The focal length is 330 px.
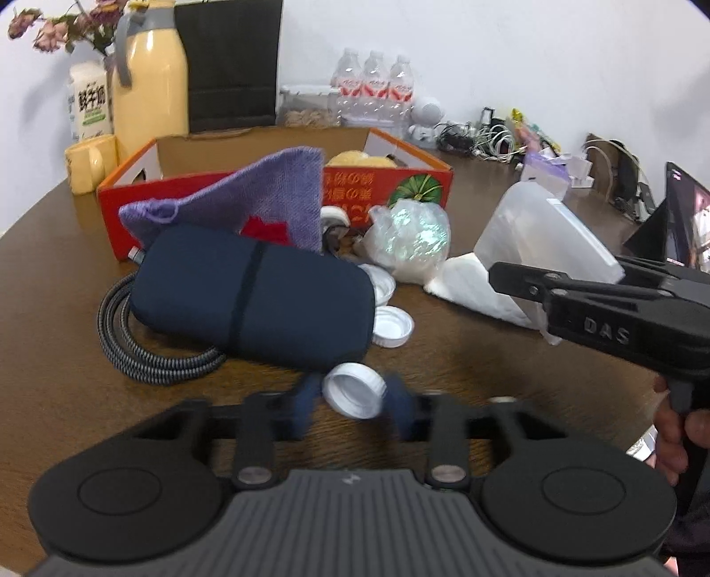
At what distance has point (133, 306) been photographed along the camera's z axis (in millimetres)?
156

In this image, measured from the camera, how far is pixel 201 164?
1.379 ft

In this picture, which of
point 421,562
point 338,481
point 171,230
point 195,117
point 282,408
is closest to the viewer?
point 421,562

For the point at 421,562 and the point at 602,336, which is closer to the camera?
the point at 421,562

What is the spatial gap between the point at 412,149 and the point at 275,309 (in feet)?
0.961

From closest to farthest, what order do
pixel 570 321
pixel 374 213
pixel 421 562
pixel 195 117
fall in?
1. pixel 421 562
2. pixel 570 321
3. pixel 374 213
4. pixel 195 117

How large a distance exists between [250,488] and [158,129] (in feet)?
1.879

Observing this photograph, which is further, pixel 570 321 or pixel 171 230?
pixel 171 230

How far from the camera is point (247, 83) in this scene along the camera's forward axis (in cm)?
53.1

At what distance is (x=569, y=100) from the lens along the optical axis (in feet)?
2.640

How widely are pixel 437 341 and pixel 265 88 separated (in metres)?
0.596

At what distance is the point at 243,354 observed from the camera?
174mm

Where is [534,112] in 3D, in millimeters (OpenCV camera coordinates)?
(571, -580, 820)

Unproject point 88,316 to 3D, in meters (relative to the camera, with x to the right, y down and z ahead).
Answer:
(-0.202, 0.015, 0.194)

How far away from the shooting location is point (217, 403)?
0.161m

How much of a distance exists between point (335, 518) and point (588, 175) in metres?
1.132

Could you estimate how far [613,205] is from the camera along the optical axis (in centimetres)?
70.3

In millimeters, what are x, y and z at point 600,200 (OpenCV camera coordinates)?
(673, -261, 695)

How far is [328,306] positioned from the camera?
0.585ft

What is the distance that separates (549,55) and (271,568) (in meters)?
1.205

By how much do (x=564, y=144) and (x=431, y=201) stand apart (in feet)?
3.286

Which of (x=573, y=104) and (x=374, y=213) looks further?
(x=573, y=104)

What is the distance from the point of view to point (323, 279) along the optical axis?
18.6 cm
